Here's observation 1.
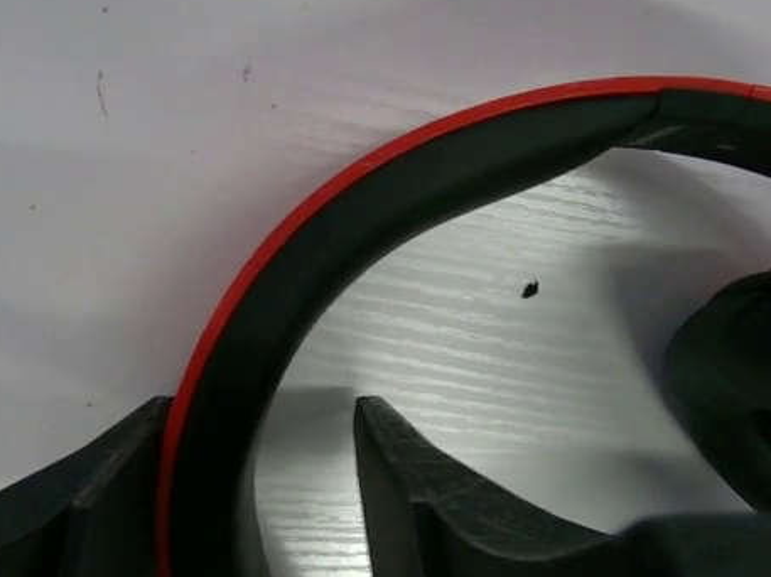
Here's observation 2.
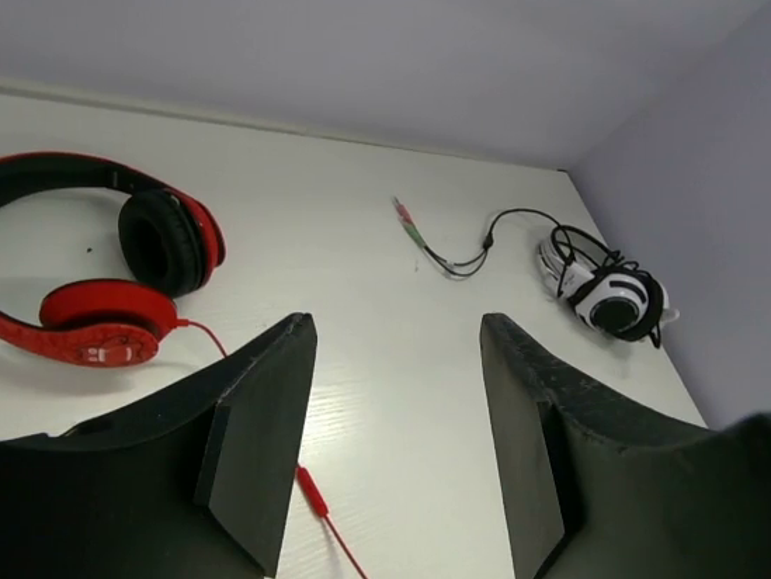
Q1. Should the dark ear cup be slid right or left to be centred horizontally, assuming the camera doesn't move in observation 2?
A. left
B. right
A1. B.

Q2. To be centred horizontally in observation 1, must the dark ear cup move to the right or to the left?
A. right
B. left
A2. B.

